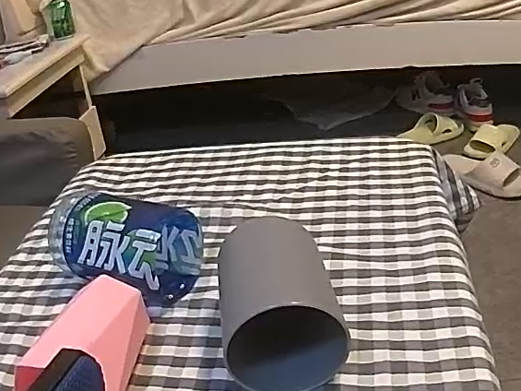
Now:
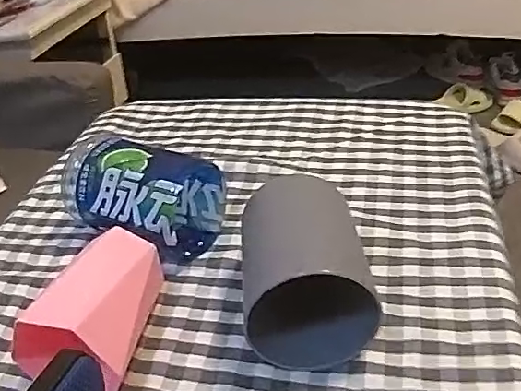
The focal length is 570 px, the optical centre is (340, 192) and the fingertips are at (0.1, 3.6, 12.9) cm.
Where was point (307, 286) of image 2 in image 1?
[278, 317]
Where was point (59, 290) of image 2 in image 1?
[53, 335]
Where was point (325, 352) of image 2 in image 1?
[301, 378]
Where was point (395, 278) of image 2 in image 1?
[364, 306]
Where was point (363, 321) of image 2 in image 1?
[335, 347]
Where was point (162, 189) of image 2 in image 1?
[143, 238]
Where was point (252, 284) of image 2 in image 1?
[228, 320]
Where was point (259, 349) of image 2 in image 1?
[241, 380]
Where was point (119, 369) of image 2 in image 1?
out of view
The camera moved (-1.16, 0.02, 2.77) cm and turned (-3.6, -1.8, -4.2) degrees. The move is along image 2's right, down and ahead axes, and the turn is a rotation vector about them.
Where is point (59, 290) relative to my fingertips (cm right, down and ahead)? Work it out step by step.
In image 1: (53, 335)
Lens distortion: too large to triangulate
Estimated depth ≈ 27.0 cm
Right of the camera ≈ -14.7 cm
Down from the camera ≈ 5.1 cm
Offset = (right, down, depth) - fingertips = (-14.7, 5.1, 27.0) - (0.1, 3.6, 12.9) = (-14.8, 1.5, 14.1) cm
If I closed now, would that point be between the fingertips? no
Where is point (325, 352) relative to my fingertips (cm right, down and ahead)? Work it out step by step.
In image 1: (301, 378)
Lens distortion: too large to triangulate
Estimated depth ≈ 30.0 cm
Right of the camera ≈ -0.8 cm
Down from the camera ≈ 8.7 cm
Offset = (right, down, depth) - fingertips = (-0.8, 8.7, 30.0) - (0.1, 3.6, 12.9) = (-0.9, 5.1, 17.1) cm
If I closed now, would that point be between the fingertips? no
